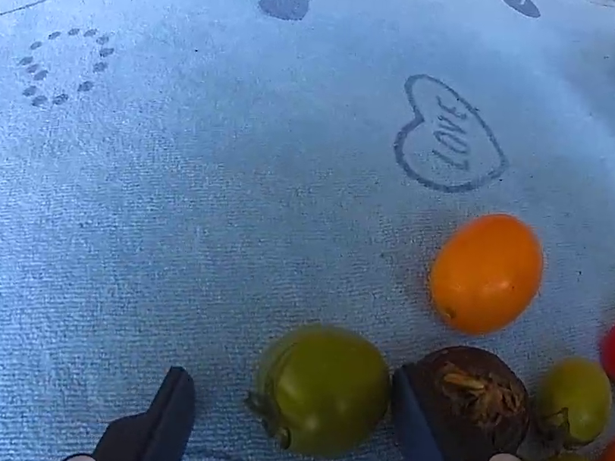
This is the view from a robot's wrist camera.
The arm sets a ruler down so it separates the green tomato at column 324, row 390 from the dark brown fruit at column 480, row 393. Which side of the ruler is the dark brown fruit at column 480, row 393 on in the image, right or left?
Right
If the small green fruit at column 575, row 401 and the green tomato at column 324, row 390 got mixed up and traded places, where would the small green fruit at column 575, row 401 sit relative to the green tomato at column 324, row 390 afterward, left or right?
Left
Which way, left or right, should the view swing so the shot moves off the small green fruit at column 575, row 401 and onto the dark brown fruit at column 480, row 393?
Left
